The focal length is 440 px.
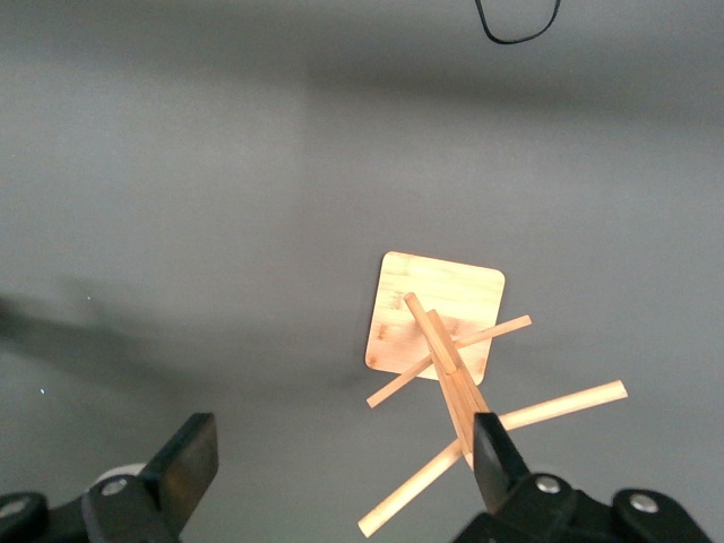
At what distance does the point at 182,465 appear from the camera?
124 mm

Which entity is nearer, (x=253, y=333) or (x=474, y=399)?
(x=474, y=399)

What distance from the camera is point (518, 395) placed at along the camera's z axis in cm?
60.0

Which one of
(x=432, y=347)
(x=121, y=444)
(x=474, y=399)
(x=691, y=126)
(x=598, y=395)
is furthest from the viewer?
(x=121, y=444)

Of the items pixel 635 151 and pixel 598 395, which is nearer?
pixel 598 395

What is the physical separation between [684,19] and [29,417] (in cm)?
101.8

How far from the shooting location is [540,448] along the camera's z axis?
0.61 metres

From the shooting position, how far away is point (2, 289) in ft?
1.97

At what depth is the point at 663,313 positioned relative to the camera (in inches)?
22.82

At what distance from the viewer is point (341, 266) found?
22.93 inches

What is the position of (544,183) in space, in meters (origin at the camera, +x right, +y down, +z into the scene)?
(0.231, -0.115, 0.561)

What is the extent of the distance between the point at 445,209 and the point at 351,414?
0.31m

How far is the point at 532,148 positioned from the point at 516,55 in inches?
4.56

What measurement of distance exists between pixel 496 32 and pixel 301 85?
0.25m

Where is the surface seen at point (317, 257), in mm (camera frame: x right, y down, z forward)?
(-64, -21, 582)

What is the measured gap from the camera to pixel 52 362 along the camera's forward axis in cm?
61.1

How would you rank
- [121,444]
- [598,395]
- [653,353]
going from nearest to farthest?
[598,395] → [653,353] → [121,444]

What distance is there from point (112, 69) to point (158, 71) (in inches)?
2.38

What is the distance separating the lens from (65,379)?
61.4cm

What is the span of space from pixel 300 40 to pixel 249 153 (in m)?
0.15

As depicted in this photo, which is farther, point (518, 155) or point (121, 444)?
point (121, 444)

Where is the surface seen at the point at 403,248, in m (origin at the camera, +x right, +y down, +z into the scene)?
(0.050, -0.033, 0.577)

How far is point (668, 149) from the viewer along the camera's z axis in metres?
0.55
